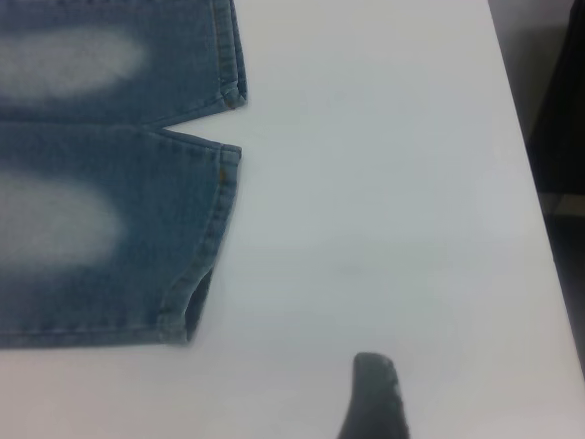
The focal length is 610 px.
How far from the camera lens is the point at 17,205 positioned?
0.51 m

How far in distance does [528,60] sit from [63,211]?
0.84 metres

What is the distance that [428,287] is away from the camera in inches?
18.18

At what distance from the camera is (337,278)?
468 mm

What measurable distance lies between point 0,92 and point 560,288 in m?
0.53

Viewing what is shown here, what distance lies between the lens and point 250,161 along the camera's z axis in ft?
1.76

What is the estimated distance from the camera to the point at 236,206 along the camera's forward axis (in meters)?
0.51

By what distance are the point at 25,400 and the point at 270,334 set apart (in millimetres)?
172

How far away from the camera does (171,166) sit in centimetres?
52.7

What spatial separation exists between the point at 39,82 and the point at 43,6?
12.0 centimetres

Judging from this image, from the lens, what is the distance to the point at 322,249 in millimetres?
483

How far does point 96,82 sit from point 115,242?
0.20 m

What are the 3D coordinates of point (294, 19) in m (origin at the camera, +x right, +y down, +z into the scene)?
(0.002, -0.209, 0.644)

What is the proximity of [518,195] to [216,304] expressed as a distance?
264 mm

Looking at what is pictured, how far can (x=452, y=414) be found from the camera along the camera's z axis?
1.338ft

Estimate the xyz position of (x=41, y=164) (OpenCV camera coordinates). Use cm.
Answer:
(-21.5, -4.7, 52.7)

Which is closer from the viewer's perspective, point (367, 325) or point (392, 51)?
point (367, 325)

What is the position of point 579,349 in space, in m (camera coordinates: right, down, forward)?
(0.220, 0.100, 0.469)

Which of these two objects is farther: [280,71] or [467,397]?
[280,71]

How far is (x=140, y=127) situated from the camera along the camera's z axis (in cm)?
53.9
